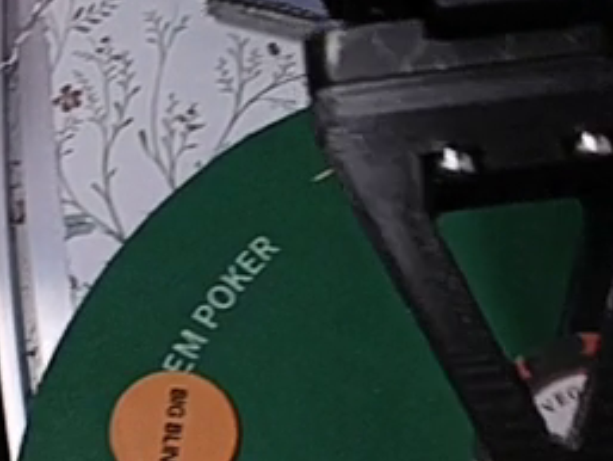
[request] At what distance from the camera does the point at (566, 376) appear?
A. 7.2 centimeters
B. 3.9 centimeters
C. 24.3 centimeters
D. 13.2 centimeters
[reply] D
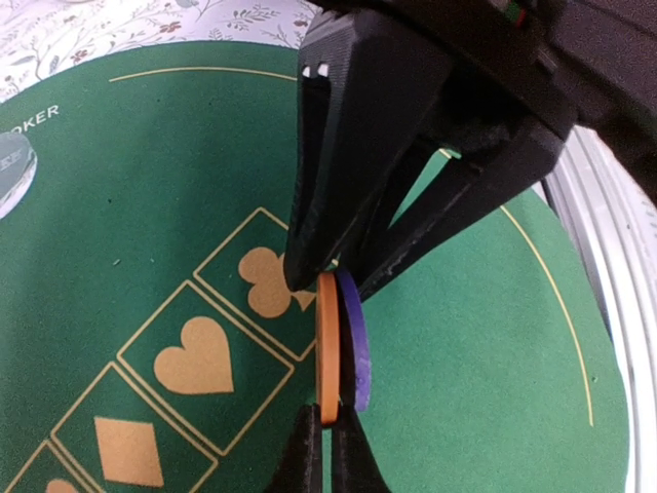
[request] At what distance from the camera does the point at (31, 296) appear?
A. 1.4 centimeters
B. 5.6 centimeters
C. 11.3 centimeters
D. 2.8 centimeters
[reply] C
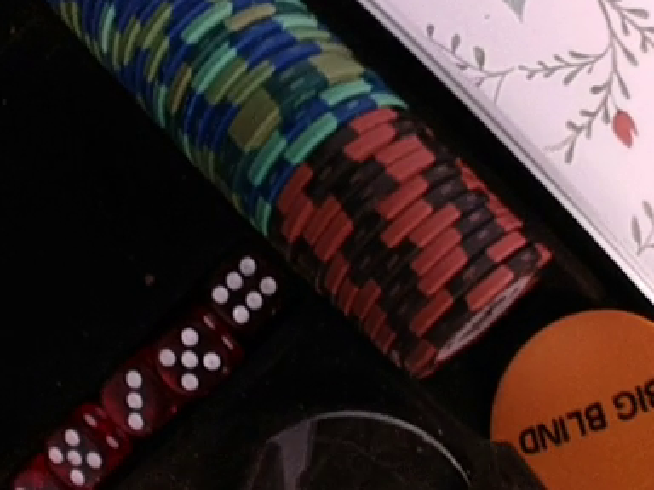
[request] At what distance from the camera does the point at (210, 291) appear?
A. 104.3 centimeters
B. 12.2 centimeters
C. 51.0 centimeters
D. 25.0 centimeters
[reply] B
